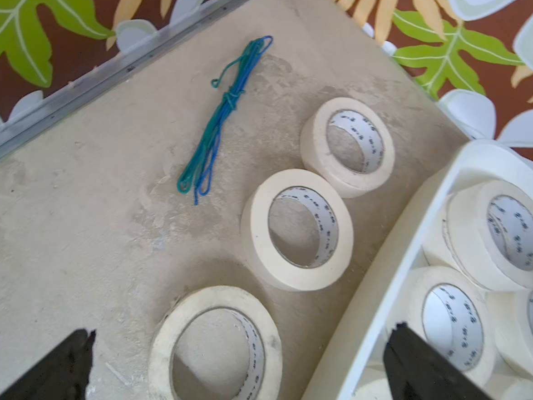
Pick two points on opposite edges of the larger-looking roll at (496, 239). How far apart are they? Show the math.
Real span: about 12.2 cm
Opposite edges: (476, 283), (521, 190)
Span in pixels = sqrt((521 - 476)^2 + (283 - 190)^2) = 103 px
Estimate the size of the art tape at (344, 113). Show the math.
Real span: about 11.4 cm
Opposite edges: (312, 115), (387, 180)
Span in pixels = sqrt((387 - 312)^2 + (180 - 115)^2) = 99 px
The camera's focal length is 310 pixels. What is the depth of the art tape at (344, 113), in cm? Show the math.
Distance = focal length * real span / span in pixels = 310 * 11.4 / 99 = 35.7 cm
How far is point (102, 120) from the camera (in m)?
0.325
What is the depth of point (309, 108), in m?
0.415
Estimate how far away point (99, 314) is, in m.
0.267
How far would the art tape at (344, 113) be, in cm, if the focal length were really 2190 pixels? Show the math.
Distance = focal length * real span / span in pixels = 2190 * 11.4 / 99 = 252.2 cm
